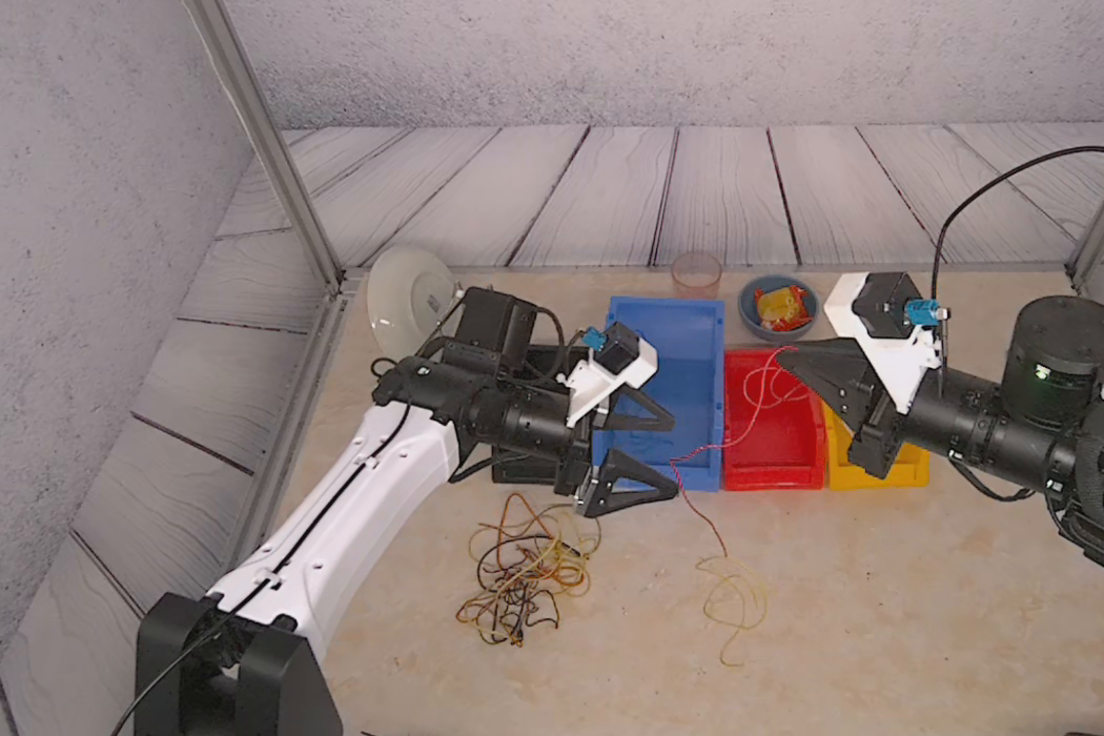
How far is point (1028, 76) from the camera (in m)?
1.024
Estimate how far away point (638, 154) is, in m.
1.112
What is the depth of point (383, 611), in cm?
89.4
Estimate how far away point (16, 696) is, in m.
0.668
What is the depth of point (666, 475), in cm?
67.8
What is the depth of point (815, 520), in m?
0.961
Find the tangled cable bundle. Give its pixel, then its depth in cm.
(525, 565), 90.4 cm
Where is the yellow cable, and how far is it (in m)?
(762, 551), 0.948 m
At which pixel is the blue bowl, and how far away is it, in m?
(788, 307), 1.136 m
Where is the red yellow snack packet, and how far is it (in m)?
(788, 306), 1.136 m
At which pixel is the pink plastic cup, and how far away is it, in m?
(693, 277), 1.147 m
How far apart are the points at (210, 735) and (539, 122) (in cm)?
81.4
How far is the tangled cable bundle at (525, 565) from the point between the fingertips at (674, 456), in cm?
29.7
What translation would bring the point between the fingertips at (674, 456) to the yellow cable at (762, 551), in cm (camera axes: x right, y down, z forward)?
10.9, 15.1, 23.5
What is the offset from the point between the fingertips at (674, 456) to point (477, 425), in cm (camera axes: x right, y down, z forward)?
-14.8, -4.3, -12.1
